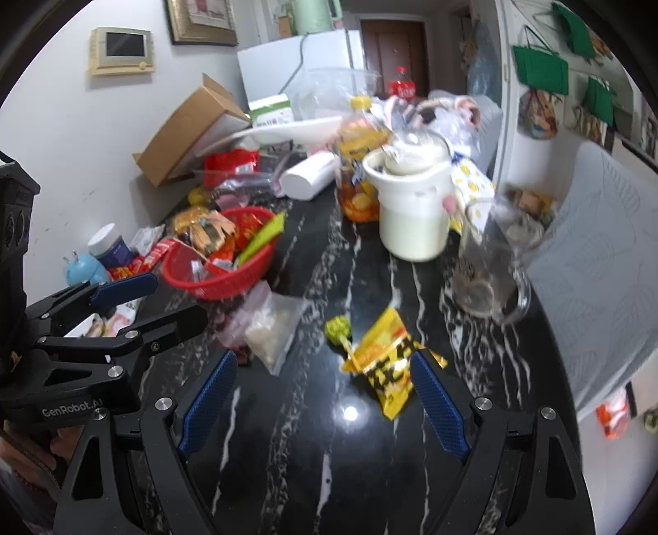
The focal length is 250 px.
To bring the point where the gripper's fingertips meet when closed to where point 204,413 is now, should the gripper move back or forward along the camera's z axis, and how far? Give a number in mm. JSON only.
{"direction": "back", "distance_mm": 54}

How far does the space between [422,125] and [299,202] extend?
408mm

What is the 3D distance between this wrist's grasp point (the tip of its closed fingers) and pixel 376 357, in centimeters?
9.6

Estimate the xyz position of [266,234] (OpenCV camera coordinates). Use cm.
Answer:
(-7.1, -5.7, 30.4)

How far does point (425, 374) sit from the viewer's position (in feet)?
0.315

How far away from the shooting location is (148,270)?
1.312 feet

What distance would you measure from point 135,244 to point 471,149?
0.739 m

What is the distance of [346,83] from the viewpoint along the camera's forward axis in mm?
494

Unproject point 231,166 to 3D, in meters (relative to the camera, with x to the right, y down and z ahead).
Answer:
(-0.214, -0.264, 0.516)

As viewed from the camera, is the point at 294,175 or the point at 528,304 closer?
the point at 528,304

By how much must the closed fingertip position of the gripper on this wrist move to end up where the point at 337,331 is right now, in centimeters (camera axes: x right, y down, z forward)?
(1.2, 1.3, 11.4)

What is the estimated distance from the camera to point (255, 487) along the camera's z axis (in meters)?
0.160

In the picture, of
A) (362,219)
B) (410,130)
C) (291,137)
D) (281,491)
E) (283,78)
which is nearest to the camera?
(281,491)

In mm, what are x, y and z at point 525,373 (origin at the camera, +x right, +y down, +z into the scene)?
(212, 97, 190)

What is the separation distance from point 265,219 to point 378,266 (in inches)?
6.99

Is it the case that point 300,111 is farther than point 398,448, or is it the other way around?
point 300,111

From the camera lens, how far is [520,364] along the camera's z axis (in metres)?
0.199

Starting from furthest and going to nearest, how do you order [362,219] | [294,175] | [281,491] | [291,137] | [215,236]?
[291,137] > [294,175] > [362,219] > [215,236] > [281,491]

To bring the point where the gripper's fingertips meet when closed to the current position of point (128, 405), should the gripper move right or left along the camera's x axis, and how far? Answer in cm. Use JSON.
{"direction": "left", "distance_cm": 7.6}

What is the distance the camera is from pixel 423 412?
0.193 m

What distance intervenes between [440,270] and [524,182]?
1.996 m

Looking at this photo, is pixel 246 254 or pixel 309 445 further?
pixel 246 254

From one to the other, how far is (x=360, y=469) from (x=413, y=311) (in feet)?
0.581

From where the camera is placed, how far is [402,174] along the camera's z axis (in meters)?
0.244

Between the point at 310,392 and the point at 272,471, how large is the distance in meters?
0.086

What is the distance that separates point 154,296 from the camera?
0.352m

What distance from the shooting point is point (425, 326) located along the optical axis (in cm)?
25.7
